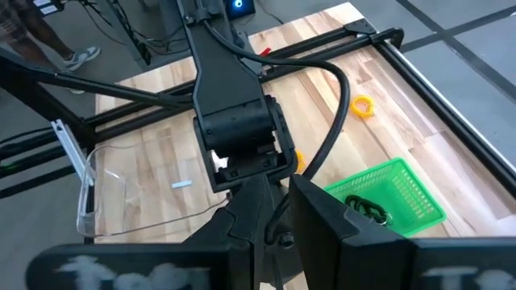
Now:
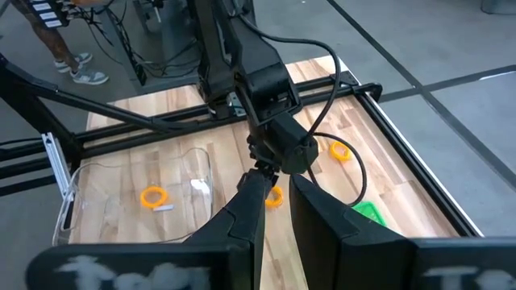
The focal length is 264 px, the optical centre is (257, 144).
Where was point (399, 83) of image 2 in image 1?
[419, 30]
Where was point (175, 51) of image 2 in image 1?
[176, 24]
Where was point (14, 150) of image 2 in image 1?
[30, 141]
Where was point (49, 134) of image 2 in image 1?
[58, 121]
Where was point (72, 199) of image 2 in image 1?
[92, 183]
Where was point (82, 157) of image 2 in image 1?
[96, 141]
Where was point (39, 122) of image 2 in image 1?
[46, 110]
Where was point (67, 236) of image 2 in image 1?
[92, 219]
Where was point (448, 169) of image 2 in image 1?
[476, 118]
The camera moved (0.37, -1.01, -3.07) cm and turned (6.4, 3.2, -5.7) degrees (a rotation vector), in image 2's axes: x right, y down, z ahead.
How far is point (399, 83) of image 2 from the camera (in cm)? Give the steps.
In image 1: (419, 30)
Lens distortion: small
With the camera's turn undone = (419, 30) rotated by (-6.4, -3.2, 5.7) degrees = (402, 81)
Shift in x = 402 - 399 = 3 px, too small to triangulate
Depth ≈ 203.8 cm
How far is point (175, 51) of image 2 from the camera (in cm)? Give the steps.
In image 1: (176, 24)
Lens distortion: small
With the camera's turn undone = (176, 24) rotated by (-6.4, -3.2, 5.7) degrees = (174, 48)
Shift in y = 48 - 51 = -3 px, too small to triangulate
Depth ≈ 205.4 cm
